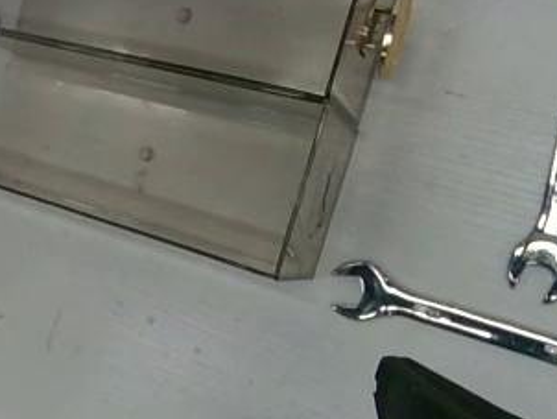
Depth order question: does the point at [87, 200] come after the point at [500, 102] going away from the camera? Write 1 for yes and 0 for no.
=> 1
What depth would a depth sensor at the camera report for the point at [489, 388], in millimetres? Tell me briefly.
=> Depth: 340 mm.
Please report the distance between the lens and the point at [554, 115]. Use millimetres. Tell me briefly.
=> Somewhere near 346 mm.
